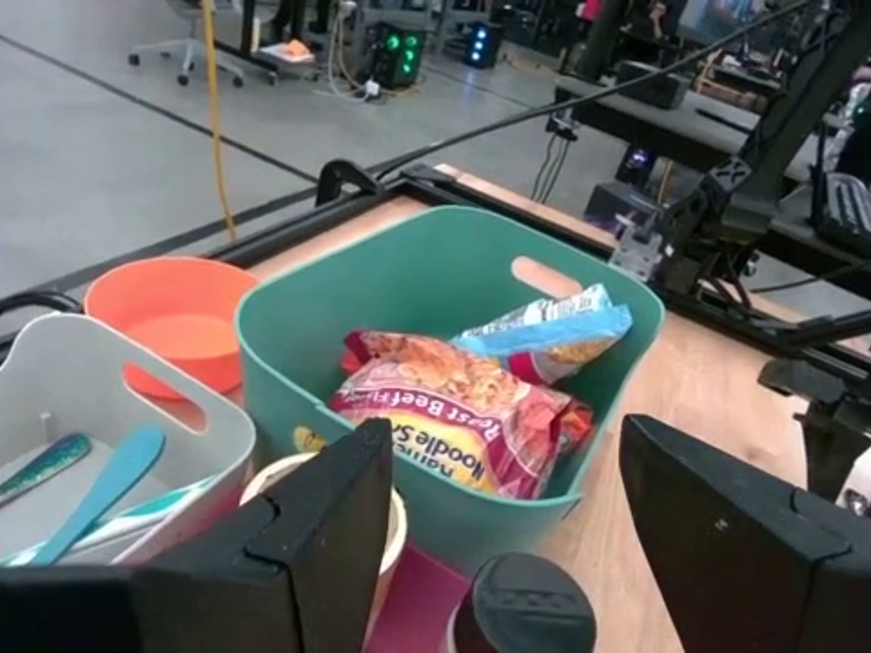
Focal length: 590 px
Operator: Say how far the tool tip is from the iridescent spoon seen at (69, 447). No need to be exact. Reply in plain English.
Robot: It measures 0.31 metres.
Operator: Say how far the tool tip is from the packet seen at (476, 418). No need to be exact. Reply in plain English.
Robot: It measures 0.18 metres.
Operator: Say how far the tool tip is from the teal bin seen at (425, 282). No need to be exact. Reply in plain English.
Robot: It measures 0.36 metres.
